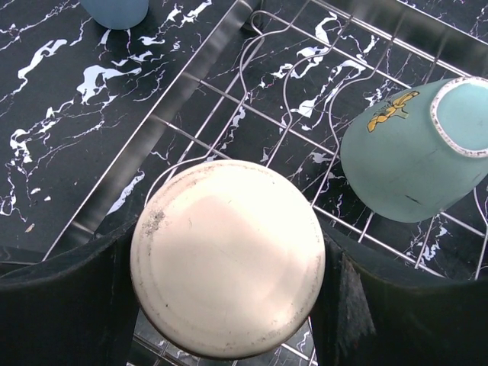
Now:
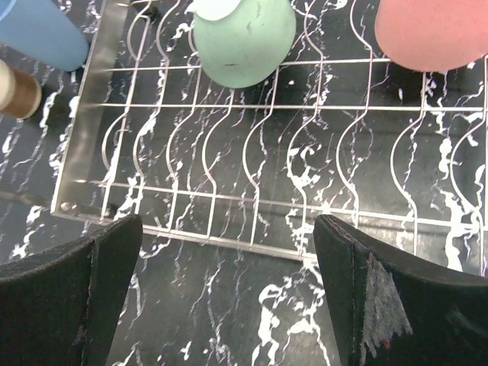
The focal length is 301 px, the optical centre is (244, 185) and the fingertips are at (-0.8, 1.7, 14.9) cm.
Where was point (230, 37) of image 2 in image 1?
[451, 178]
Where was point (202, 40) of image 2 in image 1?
[403, 153]
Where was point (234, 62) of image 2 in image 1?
[420, 199]
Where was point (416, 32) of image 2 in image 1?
out of view
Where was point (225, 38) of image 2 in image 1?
[444, 175]
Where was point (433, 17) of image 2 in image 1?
out of view
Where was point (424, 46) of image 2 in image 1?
out of view
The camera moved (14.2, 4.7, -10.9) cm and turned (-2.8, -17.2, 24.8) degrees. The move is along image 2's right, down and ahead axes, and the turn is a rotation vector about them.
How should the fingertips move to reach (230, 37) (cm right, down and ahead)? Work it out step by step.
Match in image 1: (451, 178)
Lens distortion: small
Corrected for the turn = (451, 178) rotated by (2.8, 17.2, -24.8) degrees = (589, 21)
Disparity in x = 589 − 230 = 359 px
Pixels from centre = 589 − 244 = 345 px
Depth = (focal length × move right − pixels from centre × move ahead) ÷ disparity = (301 × 14.2 − 345 × (-10.9)) ÷ 359 = (4274.2 − (-3760.5)) ÷ 359 = 8034.7 ÷ 359 = 22.4 cm
Right of the camera = (x − centre x) × depth ÷ focal length = (230 − 244) × 22.4 ÷ 301 = -1.0 cm
Down from the camera = (y − centre y) × depth ÷ focal length = (37 − 185) × 22.4 ÷ 301 = -11.0 cm
Offset = (right, down, depth) − fingertips = (-1.0, -11.0, 22.4) − (-0.8, 1.7, 14.9) = (-0.2, -12.7, 7.5) cm
Between the fingers? no
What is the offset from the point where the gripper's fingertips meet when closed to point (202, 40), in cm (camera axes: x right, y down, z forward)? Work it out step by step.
Match in image 1: (403, 153)
Lens distortion: small
Corrected for the turn = (403, 153) rotated by (2.8, 17.2, -24.8) degrees = (503, 27)
Disparity in x = 503 − 202 = 301 px
Pixels from centre = 503 − 244 = 259 px
Depth = (focal length × move right − pixels from centre × move ahead) ÷ disparity = (301 × 14.2 − 259 × (-10.9)) ÷ 301 = (4274.2 − (-2823.1)) ÷ 301 = 7097.3 ÷ 301 = 23.6 cm
Right of the camera = (x − centre x) × depth ÷ focal length = (202 − 244) × 23.6 ÷ 301 = -3.3 cm
Down from the camera = (y − centre y) × depth ÷ focal length = (40 − 185) × 23.6 ÷ 301 = -11.4 cm
Offset = (right, down, depth) − fingertips = (-3.3, -11.4, 23.6) − (-0.8, 1.7, 14.9) = (-2.5, -13.1, 8.7) cm
Between the fingers? no
